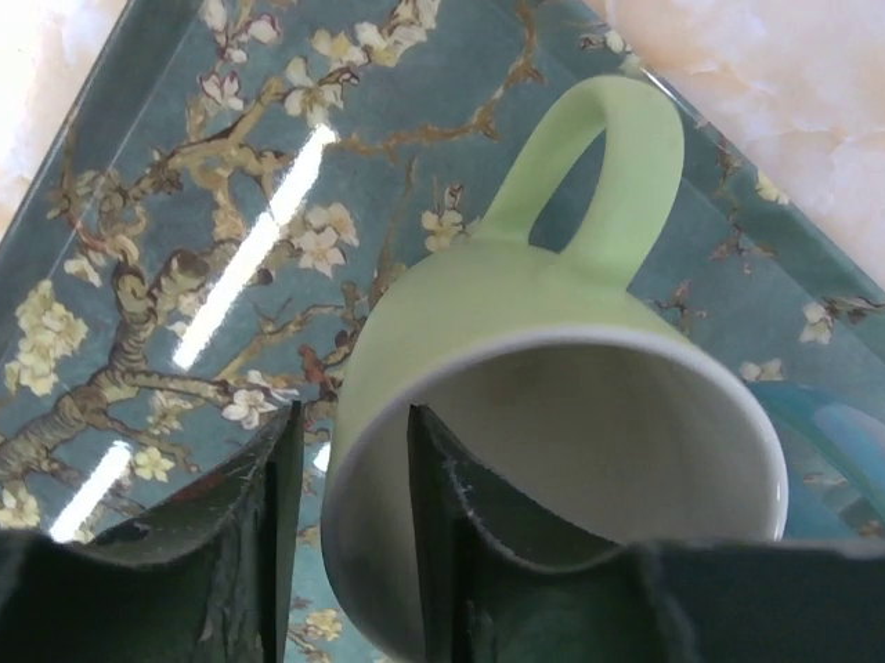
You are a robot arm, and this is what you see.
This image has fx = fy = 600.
If this photo were printed and then turned round through a half circle, which side would the floral tray seen at (166, 314) be on, left or right? Format: JSON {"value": "right"}
To approach the glossy blue butterfly mug seen at (870, 486) from its side facing away from the gripper, should you come in from the right or left, in the camera's view? Format: JSON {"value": "right"}
